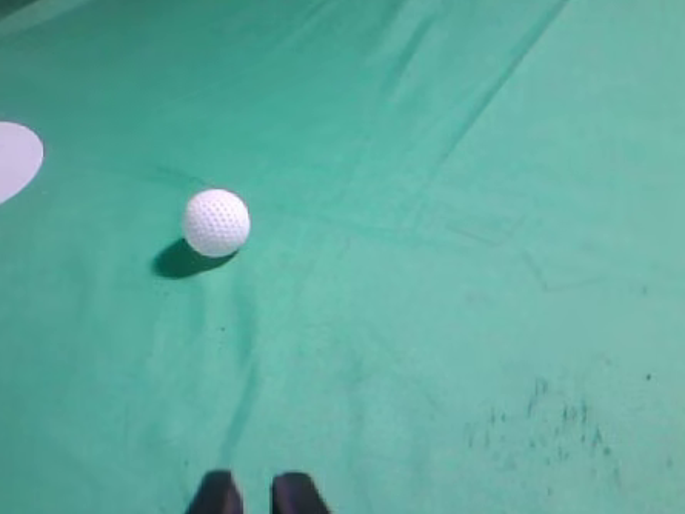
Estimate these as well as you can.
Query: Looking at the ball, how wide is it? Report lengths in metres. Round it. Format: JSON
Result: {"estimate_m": 0.04}
